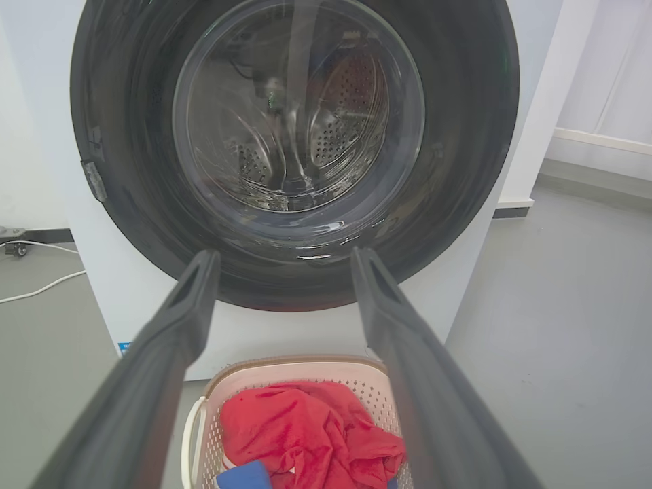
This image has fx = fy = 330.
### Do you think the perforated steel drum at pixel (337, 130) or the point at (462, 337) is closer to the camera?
perforated steel drum at pixel (337, 130)

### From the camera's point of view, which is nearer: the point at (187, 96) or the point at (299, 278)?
point at (187, 96)

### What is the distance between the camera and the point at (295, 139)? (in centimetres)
43.7

